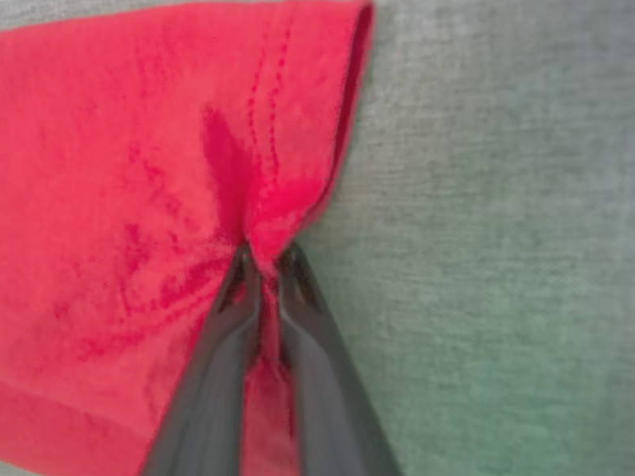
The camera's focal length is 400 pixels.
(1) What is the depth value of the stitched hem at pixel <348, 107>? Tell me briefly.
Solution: 8.5 cm or so.
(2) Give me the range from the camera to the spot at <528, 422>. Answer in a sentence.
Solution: I'd say 9.2 cm.
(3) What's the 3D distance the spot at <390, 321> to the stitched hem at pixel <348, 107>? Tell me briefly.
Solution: About 4.9 cm apart.
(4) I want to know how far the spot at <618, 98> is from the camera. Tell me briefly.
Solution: 7.7 cm.
